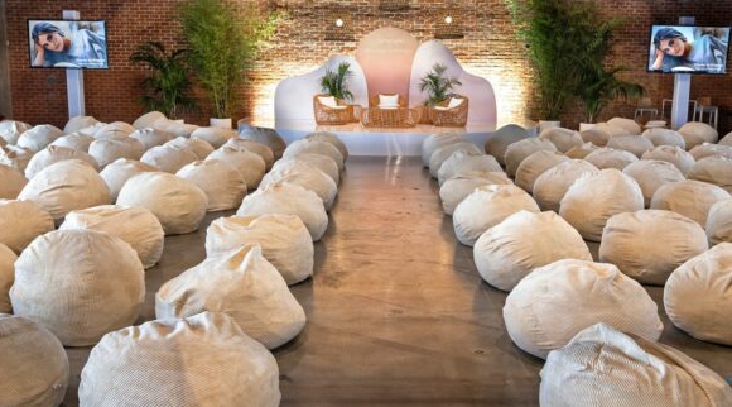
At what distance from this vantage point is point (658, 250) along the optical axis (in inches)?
188

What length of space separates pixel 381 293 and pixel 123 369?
7.50 feet

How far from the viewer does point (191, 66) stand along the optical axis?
42.4 ft

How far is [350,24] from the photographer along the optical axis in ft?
44.6

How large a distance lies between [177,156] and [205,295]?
14.1 feet

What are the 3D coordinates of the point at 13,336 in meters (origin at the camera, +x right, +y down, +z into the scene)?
(-1.55, 0.58, 3.02)

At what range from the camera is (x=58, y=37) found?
42.6 feet

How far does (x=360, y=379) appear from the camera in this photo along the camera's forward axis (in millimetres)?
3548

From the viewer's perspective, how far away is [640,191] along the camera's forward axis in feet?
20.2

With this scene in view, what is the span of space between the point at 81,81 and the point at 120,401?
12.0 m

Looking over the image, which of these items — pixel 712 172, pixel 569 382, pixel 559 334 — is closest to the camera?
pixel 569 382

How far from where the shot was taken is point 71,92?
13.1m

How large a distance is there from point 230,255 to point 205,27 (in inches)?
370

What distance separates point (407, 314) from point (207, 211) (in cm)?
315

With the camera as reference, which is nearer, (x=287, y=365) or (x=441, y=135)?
(x=287, y=365)

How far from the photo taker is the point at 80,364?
3.68 m

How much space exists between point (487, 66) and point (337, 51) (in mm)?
3110

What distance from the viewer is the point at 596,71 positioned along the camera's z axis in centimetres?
1217

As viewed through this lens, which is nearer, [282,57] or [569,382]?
[569,382]

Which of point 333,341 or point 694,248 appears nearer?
point 333,341

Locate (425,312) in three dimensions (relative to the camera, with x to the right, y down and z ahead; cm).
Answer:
(39, 71, 446)

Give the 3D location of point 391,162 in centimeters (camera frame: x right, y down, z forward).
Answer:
(41, -66, 1056)

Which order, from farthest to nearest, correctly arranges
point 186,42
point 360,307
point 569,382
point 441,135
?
point 186,42 > point 441,135 > point 360,307 > point 569,382
